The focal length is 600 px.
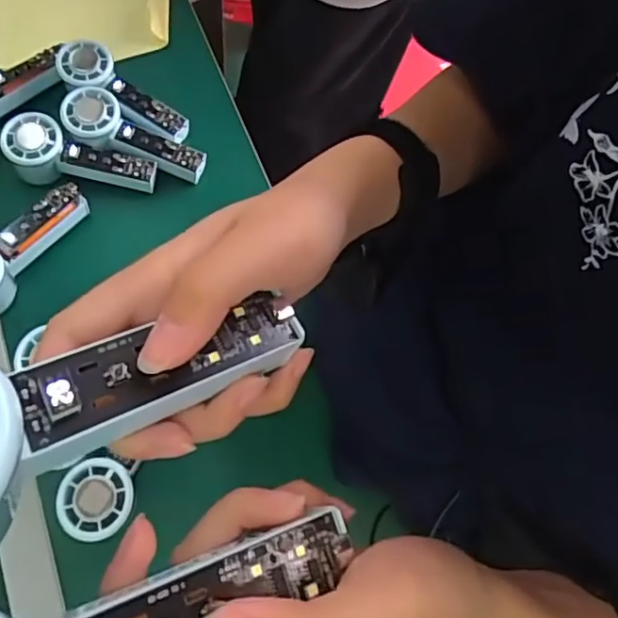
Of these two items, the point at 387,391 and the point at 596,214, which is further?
the point at 387,391

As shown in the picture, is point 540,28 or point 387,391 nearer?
point 540,28

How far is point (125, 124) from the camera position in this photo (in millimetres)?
583

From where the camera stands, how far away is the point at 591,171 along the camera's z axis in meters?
0.247

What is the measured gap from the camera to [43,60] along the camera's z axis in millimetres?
588

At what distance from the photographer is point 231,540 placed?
0.217 meters

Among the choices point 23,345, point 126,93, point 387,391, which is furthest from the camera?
point 126,93

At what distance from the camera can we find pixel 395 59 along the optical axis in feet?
3.103

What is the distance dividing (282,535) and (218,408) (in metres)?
0.045

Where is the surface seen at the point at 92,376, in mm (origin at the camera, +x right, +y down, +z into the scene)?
(-67, 19, 184)

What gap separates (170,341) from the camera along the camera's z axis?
18.0 centimetres

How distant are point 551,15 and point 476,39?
0.158 feet

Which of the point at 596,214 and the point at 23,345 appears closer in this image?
the point at 596,214

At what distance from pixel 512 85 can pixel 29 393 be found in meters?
0.264

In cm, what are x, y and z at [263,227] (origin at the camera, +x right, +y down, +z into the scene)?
(-1.6, -2.9, 20.1)

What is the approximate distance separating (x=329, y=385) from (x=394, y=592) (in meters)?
0.289

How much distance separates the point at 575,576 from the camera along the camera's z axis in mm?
288

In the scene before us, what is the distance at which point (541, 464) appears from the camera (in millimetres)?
297

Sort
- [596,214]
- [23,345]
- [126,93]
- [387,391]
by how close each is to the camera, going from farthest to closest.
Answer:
[126,93] → [23,345] → [387,391] → [596,214]

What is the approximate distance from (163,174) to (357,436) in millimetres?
325

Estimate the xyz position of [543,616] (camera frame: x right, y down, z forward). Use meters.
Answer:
(0.081, 0.105, 0.241)

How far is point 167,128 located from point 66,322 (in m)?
0.442

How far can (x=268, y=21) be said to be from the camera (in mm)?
1039
